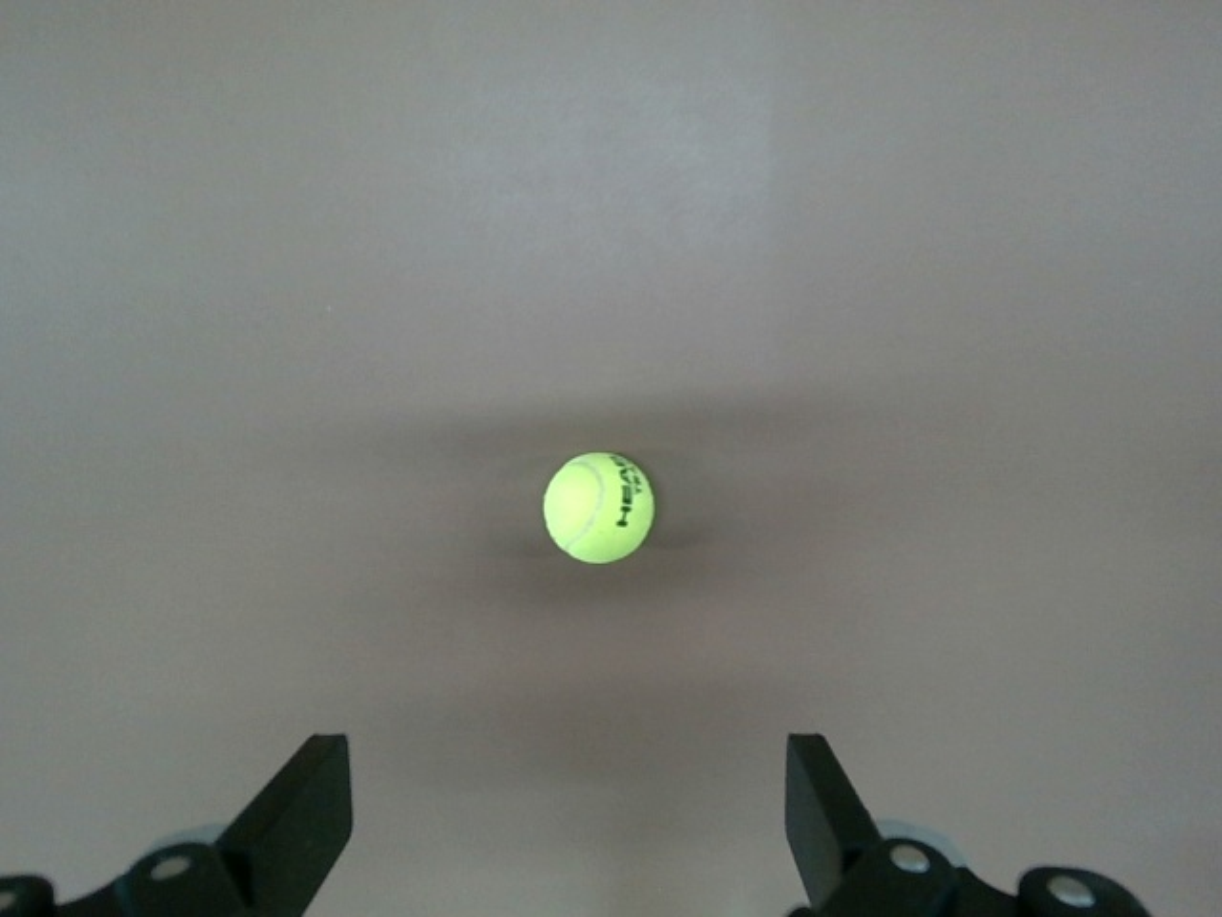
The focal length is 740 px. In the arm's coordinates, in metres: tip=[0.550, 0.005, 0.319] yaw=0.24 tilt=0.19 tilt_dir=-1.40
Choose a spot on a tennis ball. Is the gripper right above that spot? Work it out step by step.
Tennis ball: at (600, 497)
Spot straight below the gripper: (606, 427)
Error right in the image ≈ -0.003 m
Error up in the image ≈ -0.028 m
Image right, in the arm's axes = (cos(yaw), sin(yaw)) = (cos(0.24), sin(0.24)) = (0.971, 0.238)
Image up, in the arm's axes = (-sin(yaw), cos(yaw)) = (-0.238, 0.971)
Move = error right * image right + error up * image up = -0.003 * (0.971, 0.238) + (-0.028) * (-0.238, 0.971) = (0.004, -0.028) m
Target = tip + move = (0.550, 0.005) + (0.004, -0.028) = (0.554, -0.023) m
Distance to move = sqrt(0.004^2 + (-0.028)^2) = 0.028 m
Lined up (within 0.02 m)? 0.028 >= 0.02, so no
